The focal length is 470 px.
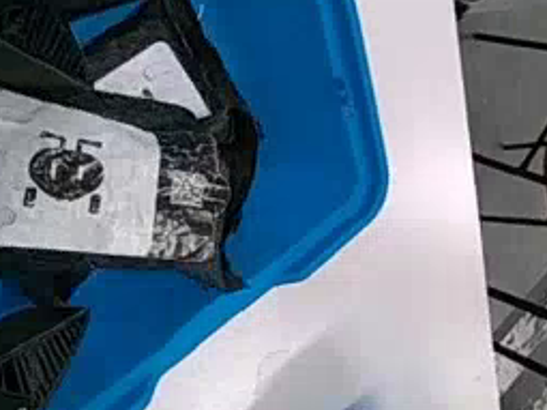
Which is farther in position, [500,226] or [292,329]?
[500,226]

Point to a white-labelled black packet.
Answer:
(61, 172)

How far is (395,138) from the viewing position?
1.222 ft

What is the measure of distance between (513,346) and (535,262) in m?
0.484

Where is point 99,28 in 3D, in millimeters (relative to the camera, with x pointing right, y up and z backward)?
(-82, 83, -214)

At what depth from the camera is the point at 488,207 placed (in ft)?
6.826

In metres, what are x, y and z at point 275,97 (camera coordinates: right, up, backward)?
(0.001, 0.059, -0.255)

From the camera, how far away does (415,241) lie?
42.3 cm

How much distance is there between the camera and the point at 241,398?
1.106 ft

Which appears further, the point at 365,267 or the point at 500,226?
the point at 500,226

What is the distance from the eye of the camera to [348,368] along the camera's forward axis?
1.334 ft

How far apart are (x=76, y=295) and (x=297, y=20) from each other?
17.7cm

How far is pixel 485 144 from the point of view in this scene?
6.282 feet

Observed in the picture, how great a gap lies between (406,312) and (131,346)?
0.303 meters

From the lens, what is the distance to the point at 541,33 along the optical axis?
1972 millimetres

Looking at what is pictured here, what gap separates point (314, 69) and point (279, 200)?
7.4 cm

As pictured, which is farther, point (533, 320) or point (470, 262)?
point (533, 320)

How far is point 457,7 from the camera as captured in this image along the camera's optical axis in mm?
1041
